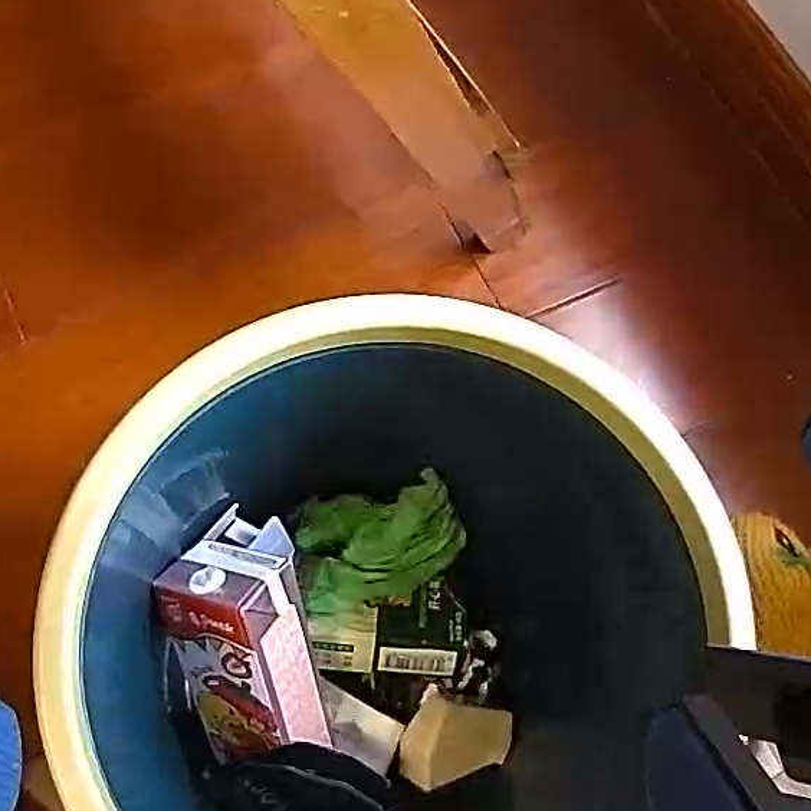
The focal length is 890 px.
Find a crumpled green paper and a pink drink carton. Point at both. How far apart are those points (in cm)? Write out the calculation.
Crumpled green paper: pixel (388, 527), depth ≈ 41.6 cm
Pink drink carton: pixel (243, 663), depth ≈ 36.5 cm
Difference in the image plane ≈ 8.4 cm
Depth difference = 41.6 - 36.5 = 5.1 cm
Straight-line distance = sqrt(difference in the image plane^2 + depth difference^2) = sqrt(8.4^2 + 5.1^2) = 9.8 cm
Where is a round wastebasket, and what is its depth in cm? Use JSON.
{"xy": [63, 642], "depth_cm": 24.9}
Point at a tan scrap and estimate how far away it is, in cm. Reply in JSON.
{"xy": [453, 742], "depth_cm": 42.6}
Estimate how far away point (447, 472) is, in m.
0.411
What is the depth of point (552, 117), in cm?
62.8
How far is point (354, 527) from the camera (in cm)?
42.9
